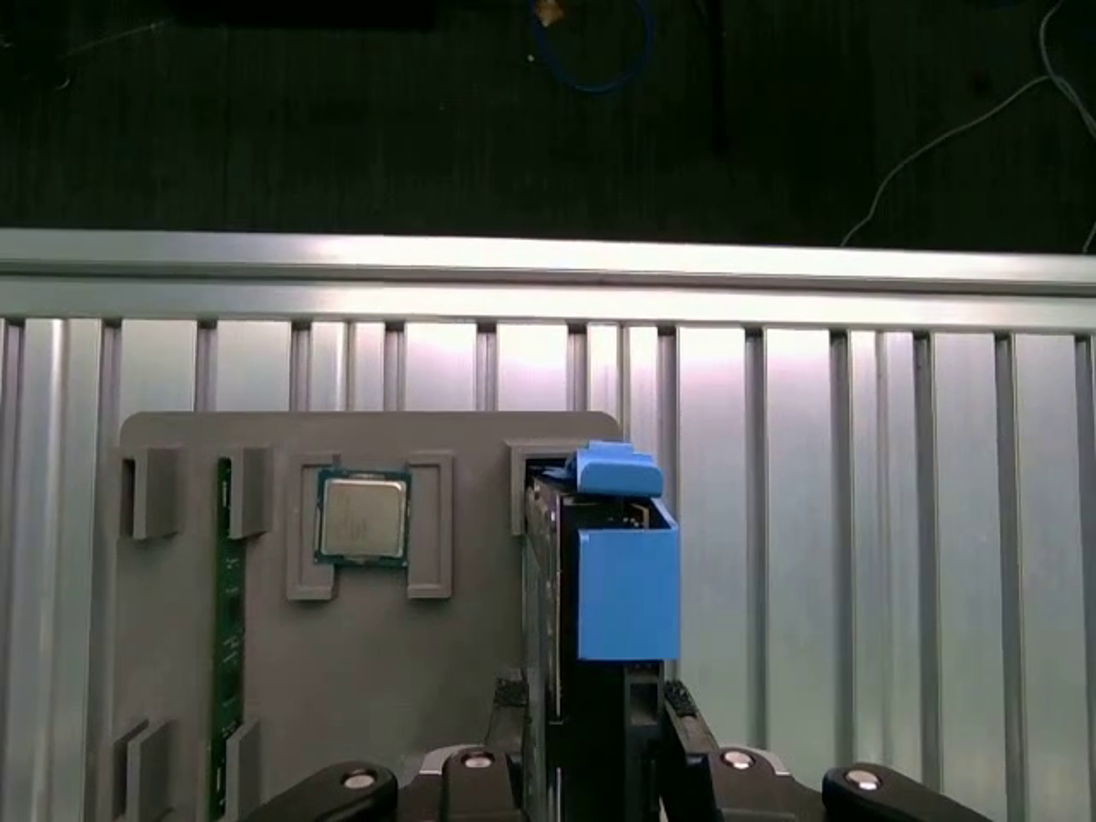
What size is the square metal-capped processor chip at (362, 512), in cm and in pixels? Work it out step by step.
True size ≈ 3.7 cm
Opposite edges: (359, 566), (365, 472)
Size in pixels = √((365 − 359)² + (566 − 472)²) = 94 px
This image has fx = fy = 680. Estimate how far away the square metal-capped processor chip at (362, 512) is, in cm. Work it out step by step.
Depth = focal length × true size / size in pixels = 680 × 3.7 / 94 = 26.8 cm
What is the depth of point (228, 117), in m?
1.097
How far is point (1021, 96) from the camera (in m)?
1.210
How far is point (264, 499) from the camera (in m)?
0.268
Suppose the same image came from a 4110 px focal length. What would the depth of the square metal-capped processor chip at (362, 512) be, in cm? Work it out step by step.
Depth = focal length × true size / size in pixels = 4110 × 3.7 / 94 = 161.8 cm
